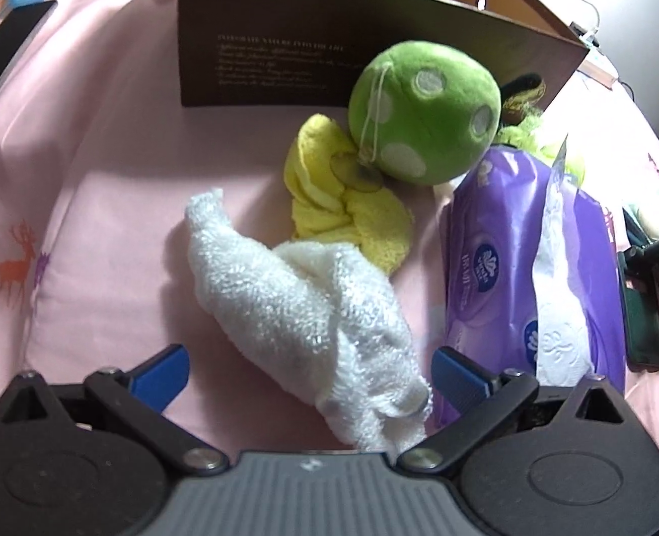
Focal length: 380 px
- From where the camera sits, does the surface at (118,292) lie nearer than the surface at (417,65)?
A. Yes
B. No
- B
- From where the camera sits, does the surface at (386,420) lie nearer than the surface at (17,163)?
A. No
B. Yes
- B
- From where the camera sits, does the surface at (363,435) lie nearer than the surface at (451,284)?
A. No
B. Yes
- B
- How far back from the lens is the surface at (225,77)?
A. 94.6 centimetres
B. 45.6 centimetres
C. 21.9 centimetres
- C
